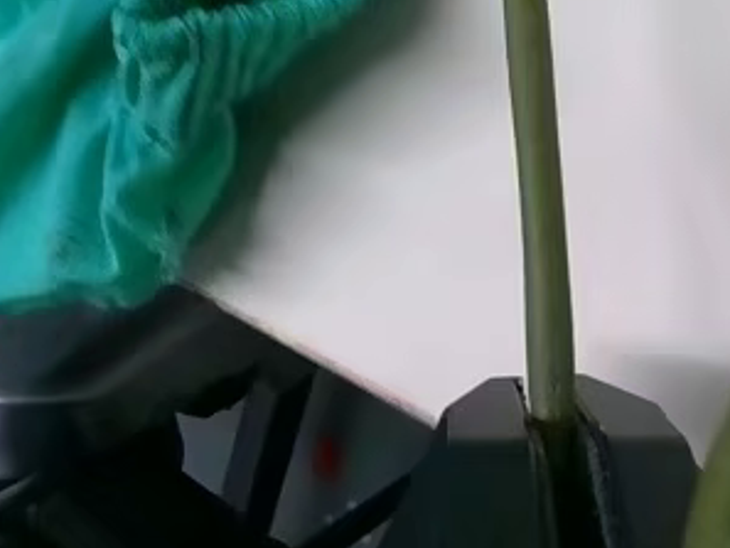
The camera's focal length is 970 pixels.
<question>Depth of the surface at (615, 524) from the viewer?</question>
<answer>Close to 3 in.</answer>
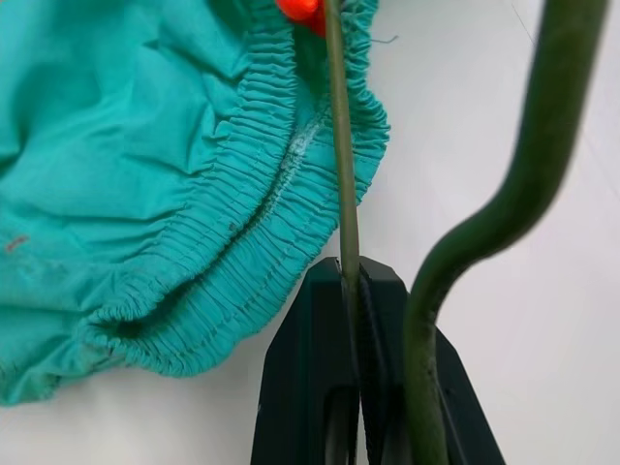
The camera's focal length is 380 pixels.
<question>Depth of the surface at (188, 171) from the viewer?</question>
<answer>Close to 4 in.</answer>
